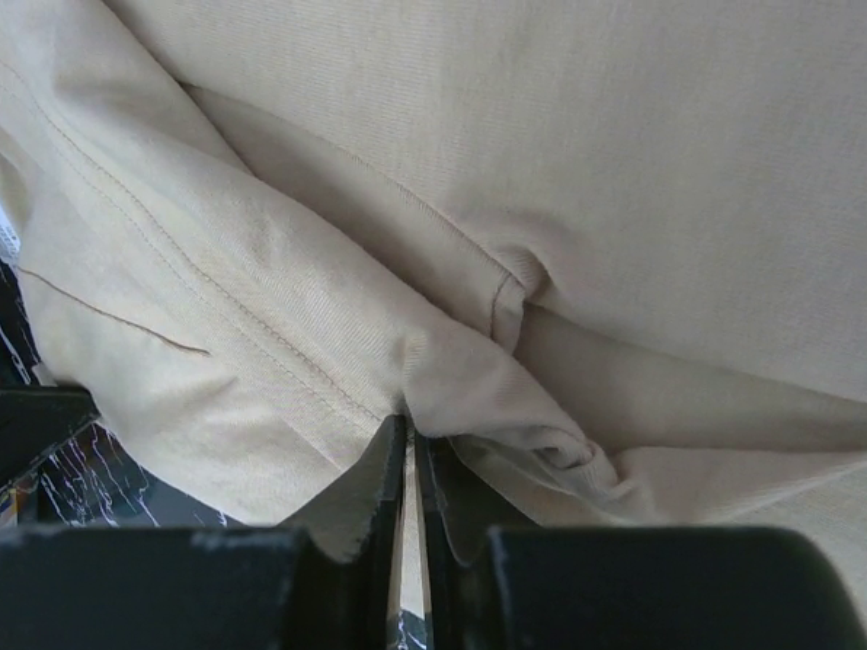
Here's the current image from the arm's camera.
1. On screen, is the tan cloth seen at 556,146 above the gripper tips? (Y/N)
Y
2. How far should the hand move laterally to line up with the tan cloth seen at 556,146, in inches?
right 1
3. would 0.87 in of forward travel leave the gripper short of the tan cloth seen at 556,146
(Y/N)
N
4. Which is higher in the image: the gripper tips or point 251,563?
the gripper tips
